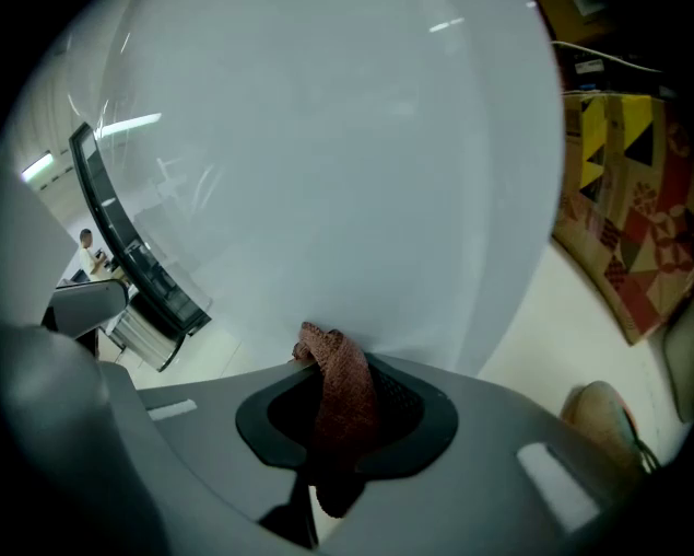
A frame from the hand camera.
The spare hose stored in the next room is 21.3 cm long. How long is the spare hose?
The spare hose is 21.3 cm long.
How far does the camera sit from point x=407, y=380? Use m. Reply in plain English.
I'd say 0.063 metres.
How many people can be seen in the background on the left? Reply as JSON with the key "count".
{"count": 1}
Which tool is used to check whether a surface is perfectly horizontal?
A spirit level
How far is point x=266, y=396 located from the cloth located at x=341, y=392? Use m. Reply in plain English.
Around 0.034 metres.
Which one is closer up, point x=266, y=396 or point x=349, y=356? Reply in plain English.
Point x=266, y=396 sits closer.
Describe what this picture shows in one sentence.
A fisheye view from a gripper shows a reddish-brown cloth at the gripper in front of a smooth, pale grey-white surface, with a room and a person in the background on the left and a patterned box on the right.
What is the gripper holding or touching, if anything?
A reddish-brown textured cloth
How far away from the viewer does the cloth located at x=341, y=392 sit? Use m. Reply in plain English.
The camera is 0.069 metres from the cloth located at x=341, y=392.
